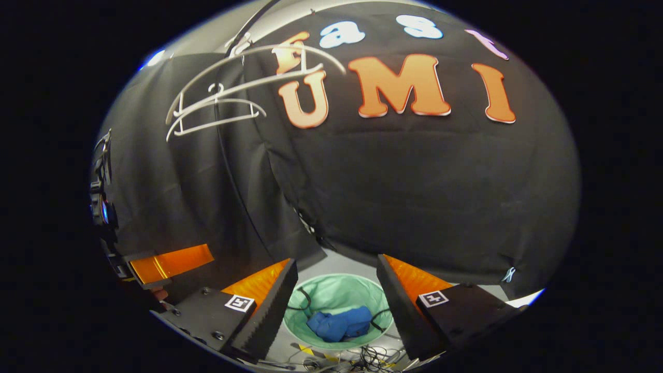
The depth gap between the spot at pixel (414, 152) and the farther spot at pixel (270, 196) is 51.4 cm.
From the lens, the spot at pixel (472, 163) is about 47.4 cm away.
As far as I can tell, the spot at pixel (361, 266) is 140.6 cm from the camera.
